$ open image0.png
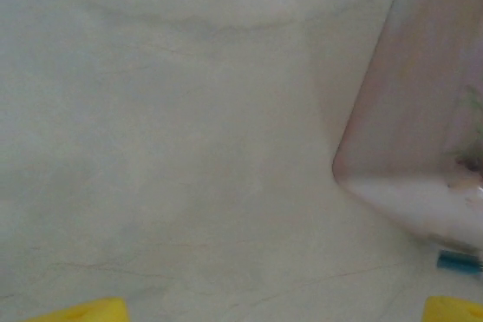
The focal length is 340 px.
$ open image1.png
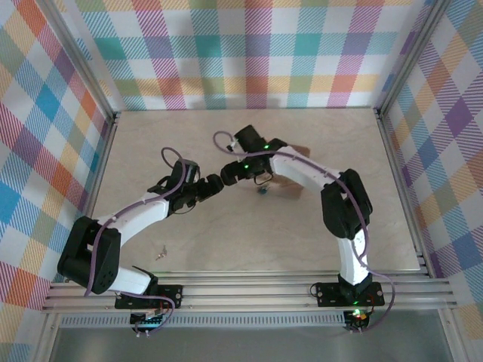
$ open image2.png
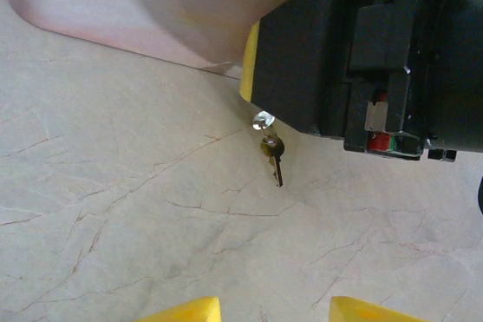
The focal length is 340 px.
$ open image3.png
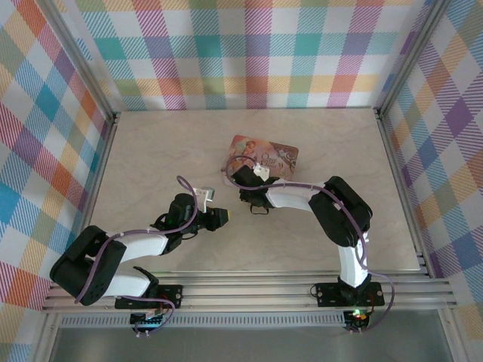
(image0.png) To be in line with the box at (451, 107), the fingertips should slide 7.7 cm to the right.
